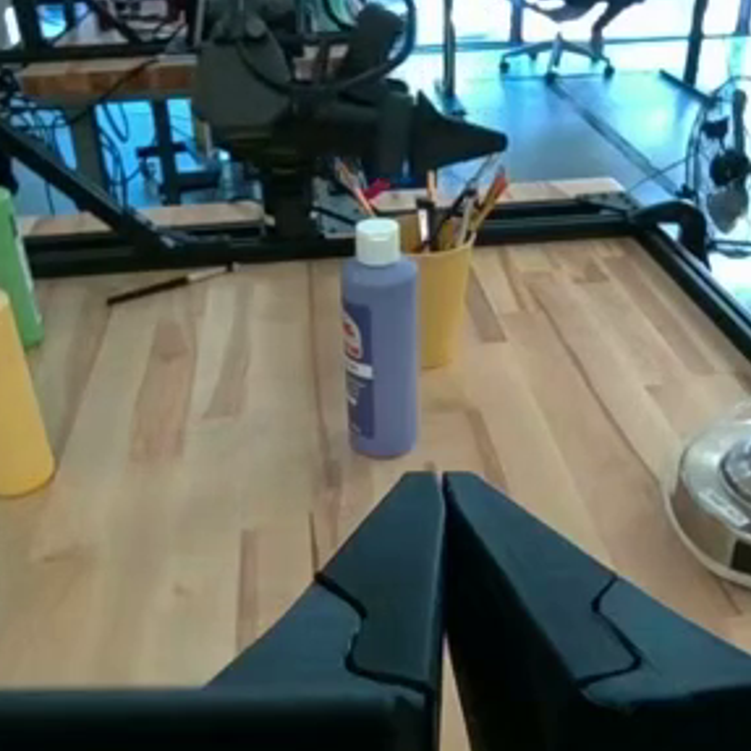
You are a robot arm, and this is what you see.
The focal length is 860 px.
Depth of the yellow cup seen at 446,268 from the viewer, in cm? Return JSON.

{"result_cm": 64.2}

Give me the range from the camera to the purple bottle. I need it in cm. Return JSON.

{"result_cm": 52.7}

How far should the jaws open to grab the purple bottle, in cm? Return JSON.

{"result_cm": 4.6}

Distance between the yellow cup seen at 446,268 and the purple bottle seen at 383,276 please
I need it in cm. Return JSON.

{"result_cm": 12.6}

